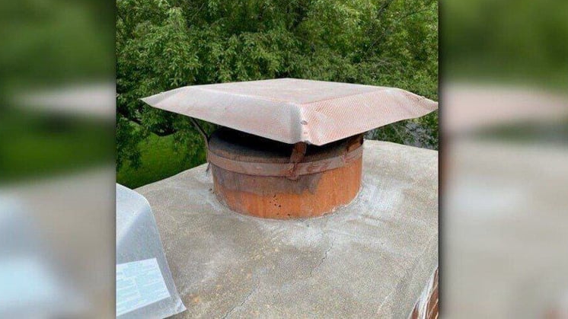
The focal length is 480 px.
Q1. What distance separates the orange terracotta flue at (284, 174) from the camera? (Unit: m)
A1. The depth is 0.897 meters.

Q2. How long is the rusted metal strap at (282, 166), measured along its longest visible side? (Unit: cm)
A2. 28.3 centimeters or so.

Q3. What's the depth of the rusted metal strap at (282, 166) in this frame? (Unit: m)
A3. 0.892 meters, roughly.

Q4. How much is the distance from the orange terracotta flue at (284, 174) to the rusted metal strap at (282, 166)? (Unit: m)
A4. Approximately 0.016 meters.

